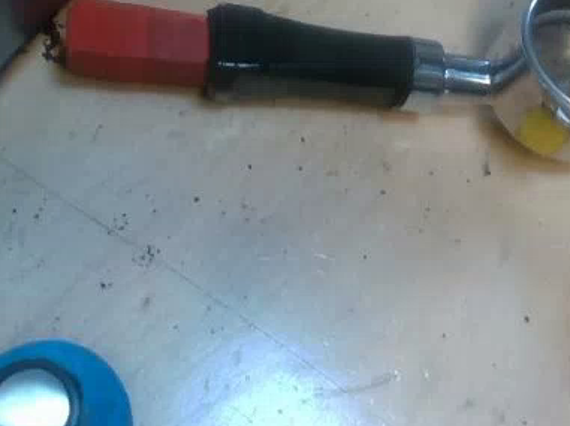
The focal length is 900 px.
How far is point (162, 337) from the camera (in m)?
0.288
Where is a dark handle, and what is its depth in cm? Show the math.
Location: (265, 56)
Edges: (211, 50), (414, 61)
Size in pixels = sqrt((414 - 211)**2 + (61 - 50)**2) = 203 px
Real size ~ 7.1 cm
Distance from the camera = focal length * real size / size in pixels = 900 * 7.1 / 203 = 31.5 cm
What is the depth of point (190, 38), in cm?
30.1
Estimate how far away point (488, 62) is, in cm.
32.1
